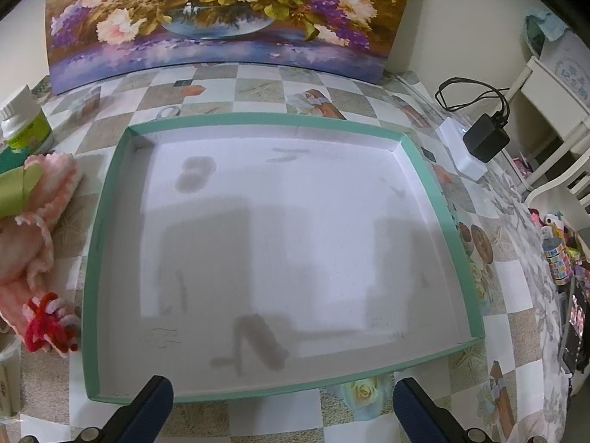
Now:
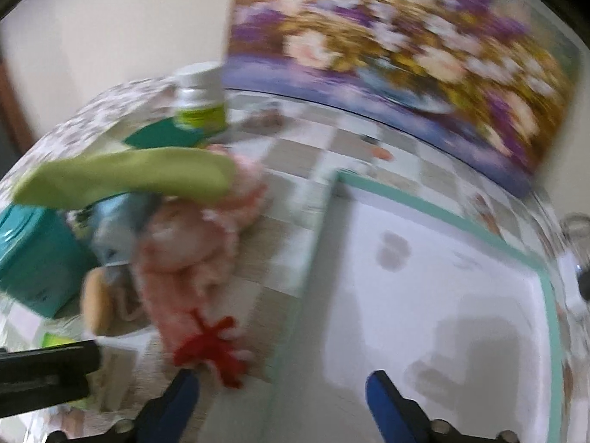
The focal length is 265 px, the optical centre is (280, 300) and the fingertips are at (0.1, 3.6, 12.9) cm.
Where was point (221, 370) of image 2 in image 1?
[53, 340]
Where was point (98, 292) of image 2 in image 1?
out of view
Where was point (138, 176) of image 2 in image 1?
out of view
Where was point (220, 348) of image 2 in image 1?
[49, 322]
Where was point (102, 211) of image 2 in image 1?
out of view
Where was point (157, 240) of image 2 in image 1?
out of view
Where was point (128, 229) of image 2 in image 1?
out of view
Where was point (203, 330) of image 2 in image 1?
[36, 313]
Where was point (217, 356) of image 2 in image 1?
[47, 329]
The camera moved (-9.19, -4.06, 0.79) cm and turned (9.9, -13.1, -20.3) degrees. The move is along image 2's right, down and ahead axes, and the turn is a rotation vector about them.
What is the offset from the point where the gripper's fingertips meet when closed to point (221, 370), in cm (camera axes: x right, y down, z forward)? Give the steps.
Same point in image 1: (53, 340)
Lens distortion: too large to triangulate
Depth by eye ≈ 17.0 cm
Right of the camera ≈ -3.9 cm
Down from the camera ≈ 4.7 cm
From the fingertips = (right, down, depth) - fingertips = (-3.9, 4.7, 17.0) - (0.1, 3.6, 12.9) = (-4.0, 1.1, 4.1) cm
Would closing now pinch that exact spot? no
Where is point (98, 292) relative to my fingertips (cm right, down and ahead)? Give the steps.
Same point in image 1: out of view, so can't triangulate
Depth by eye ≈ 16.3 cm
Right of the camera ≈ -13.5 cm
Down from the camera ≈ -0.5 cm
From the fingertips = (right, down, depth) - fingertips = (-13.5, -0.5, 16.3) - (0.1, 3.6, 12.9) = (-13.6, -4.1, 3.4) cm
Would closing now pinch that exact spot? no
